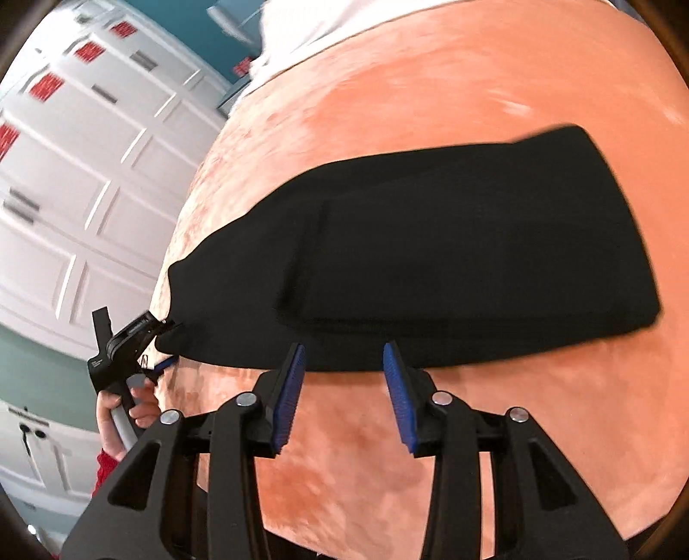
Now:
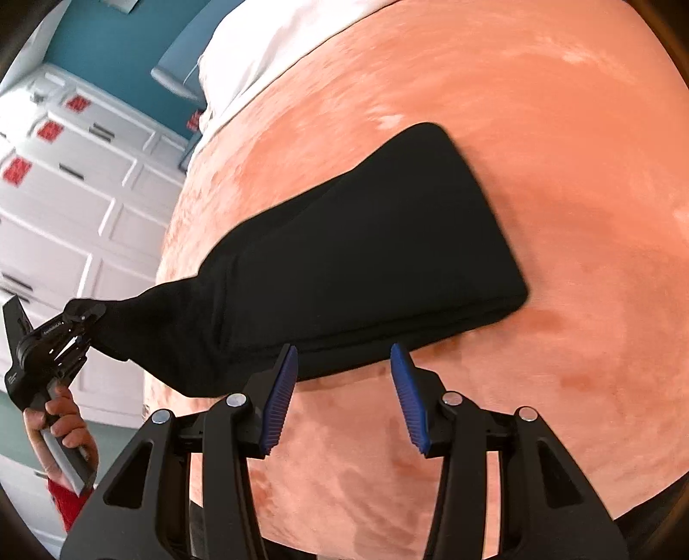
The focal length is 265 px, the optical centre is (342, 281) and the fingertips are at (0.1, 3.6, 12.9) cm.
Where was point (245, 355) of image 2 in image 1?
[308, 327]
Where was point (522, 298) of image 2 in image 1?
[652, 316]
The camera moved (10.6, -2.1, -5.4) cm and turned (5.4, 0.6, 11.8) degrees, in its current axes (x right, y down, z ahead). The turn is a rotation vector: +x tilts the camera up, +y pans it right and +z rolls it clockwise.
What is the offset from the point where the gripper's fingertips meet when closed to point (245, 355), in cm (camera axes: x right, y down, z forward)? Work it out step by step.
Same point in image 1: (308, 327)
Lens distortion: too large to triangulate
Depth by eye ≈ 28.1 cm
Right of the camera ≈ -11.1 cm
Down from the camera ≈ 8.4 cm
From the fingertips = (right, down, depth) - fingertips = (-11.1, 8.4, 28.1) - (0.1, 3.6, 12.9) = (-11.2, 4.8, 15.2) cm
Would closing now pinch that exact spot? no
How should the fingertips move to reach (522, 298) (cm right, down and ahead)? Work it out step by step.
Same point in image 1: (652, 316)
Lens distortion: too large to triangulate
Depth by eye ≈ 15.0 cm
Right of the camera ≈ 12.2 cm
Down from the camera ≈ 1.1 cm
From the fingertips = (right, down, depth) - fingertips = (12.2, 1.1, 15.0) - (0.1, 3.6, 12.9) = (12.1, -2.5, 2.1) cm
Would closing now pinch that exact spot? no
